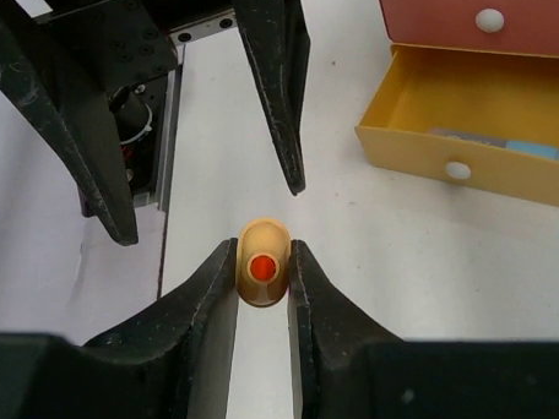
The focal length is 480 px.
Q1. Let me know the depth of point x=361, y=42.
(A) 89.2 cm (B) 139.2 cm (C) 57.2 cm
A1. C

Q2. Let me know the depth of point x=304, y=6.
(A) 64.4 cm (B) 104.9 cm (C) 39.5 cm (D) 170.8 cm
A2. A

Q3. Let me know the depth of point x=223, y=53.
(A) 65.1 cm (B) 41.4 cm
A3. A

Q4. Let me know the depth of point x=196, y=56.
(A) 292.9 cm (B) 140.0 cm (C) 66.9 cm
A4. C

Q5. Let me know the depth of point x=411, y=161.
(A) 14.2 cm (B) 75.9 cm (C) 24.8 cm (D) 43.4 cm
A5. D

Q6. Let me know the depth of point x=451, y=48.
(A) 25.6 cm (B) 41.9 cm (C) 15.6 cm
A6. B

